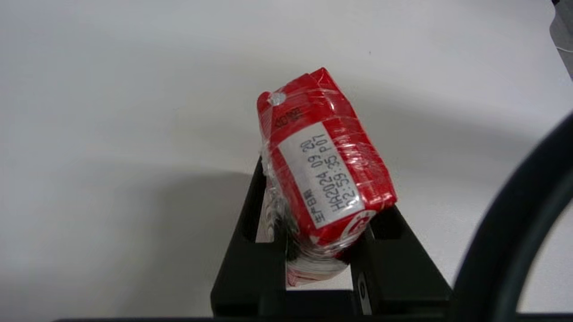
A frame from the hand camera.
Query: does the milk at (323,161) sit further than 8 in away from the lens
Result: No
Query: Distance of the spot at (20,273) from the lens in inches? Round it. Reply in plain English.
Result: Close to 5 in.
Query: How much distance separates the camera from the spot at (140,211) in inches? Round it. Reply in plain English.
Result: Looks like 6 in.
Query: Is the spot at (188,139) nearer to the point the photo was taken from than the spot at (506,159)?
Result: Yes
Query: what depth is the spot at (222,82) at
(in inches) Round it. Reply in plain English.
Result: Approximately 8 in.
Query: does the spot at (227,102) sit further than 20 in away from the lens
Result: No
